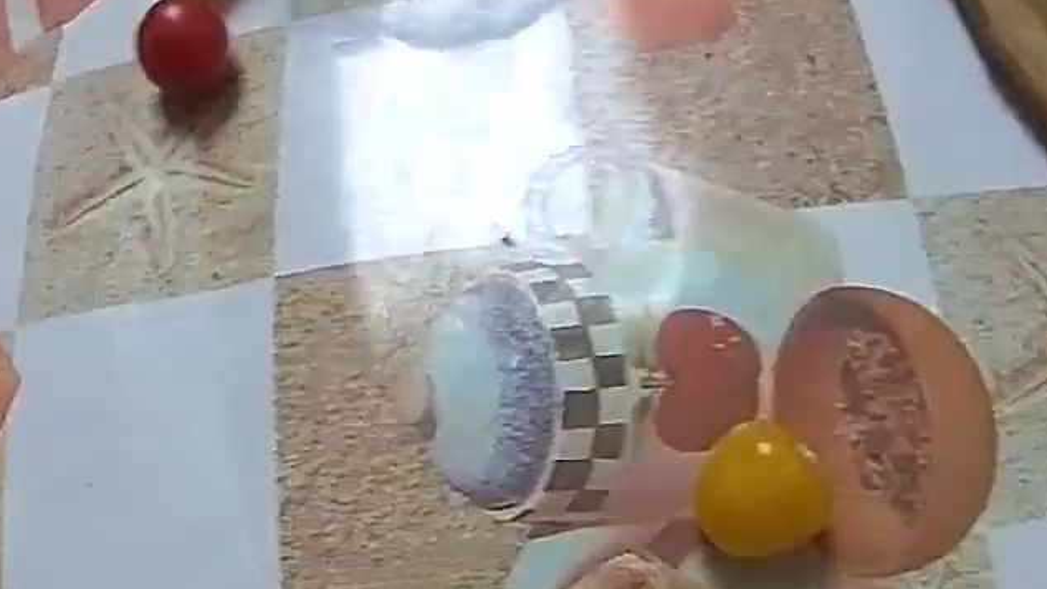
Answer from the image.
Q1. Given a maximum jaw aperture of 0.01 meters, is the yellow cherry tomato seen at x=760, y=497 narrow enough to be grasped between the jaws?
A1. nope

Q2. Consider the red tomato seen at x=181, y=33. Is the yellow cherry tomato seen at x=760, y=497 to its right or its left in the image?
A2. right

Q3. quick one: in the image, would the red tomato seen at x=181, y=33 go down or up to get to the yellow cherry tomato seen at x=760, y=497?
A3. down

